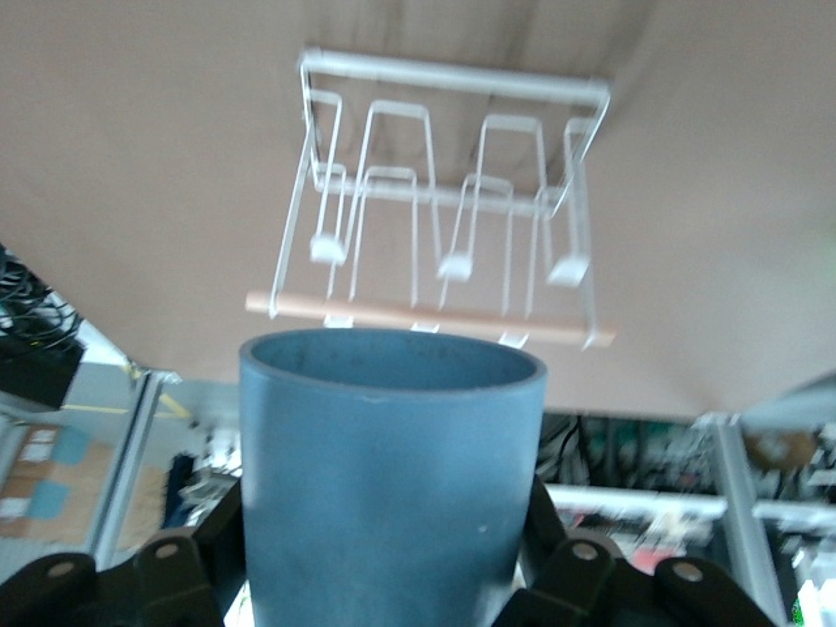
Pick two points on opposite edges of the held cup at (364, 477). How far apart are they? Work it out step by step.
Actual span ~ 6.4 cm
Edge pixels: (243, 477), (532, 477)
Span in pixels = 532 - 243 = 289 px
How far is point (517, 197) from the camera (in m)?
0.485
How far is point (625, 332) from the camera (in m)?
0.716
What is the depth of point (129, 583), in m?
0.105
